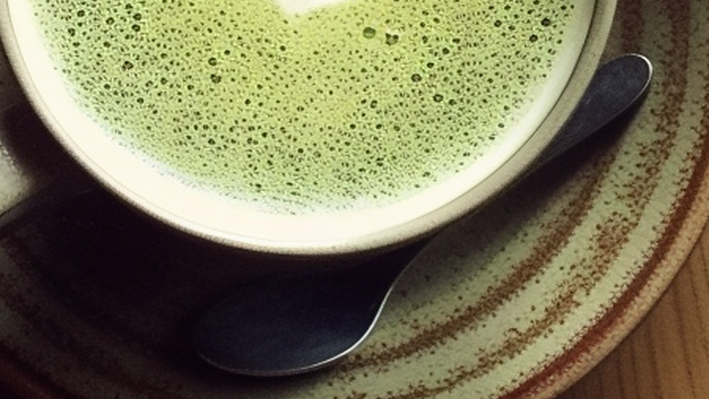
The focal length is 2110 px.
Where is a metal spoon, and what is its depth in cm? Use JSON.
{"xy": [366, 286], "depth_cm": 35.2}
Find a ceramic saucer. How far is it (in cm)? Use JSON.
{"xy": [137, 270], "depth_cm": 35.8}
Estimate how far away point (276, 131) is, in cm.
34.8
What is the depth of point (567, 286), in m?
0.35
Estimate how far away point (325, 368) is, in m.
0.35
